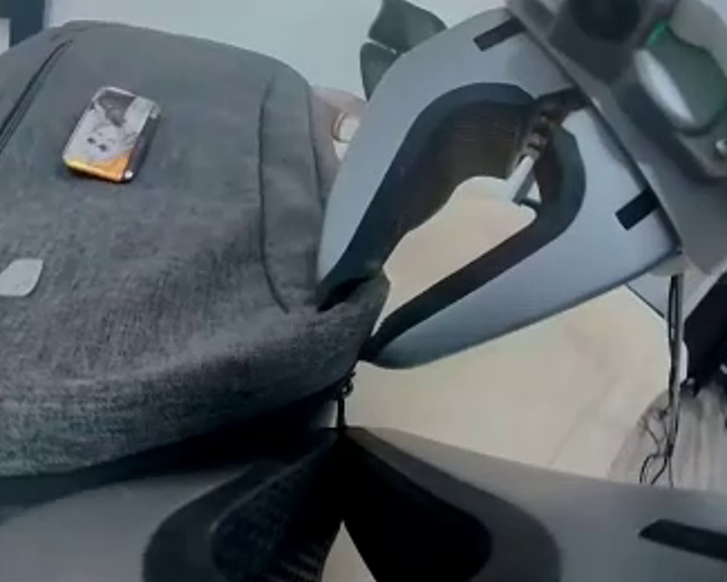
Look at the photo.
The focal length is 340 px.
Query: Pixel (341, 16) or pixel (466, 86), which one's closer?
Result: pixel (466, 86)
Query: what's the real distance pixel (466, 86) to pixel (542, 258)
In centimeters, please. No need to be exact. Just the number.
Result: 5
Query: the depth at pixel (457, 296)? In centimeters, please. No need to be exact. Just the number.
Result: 10
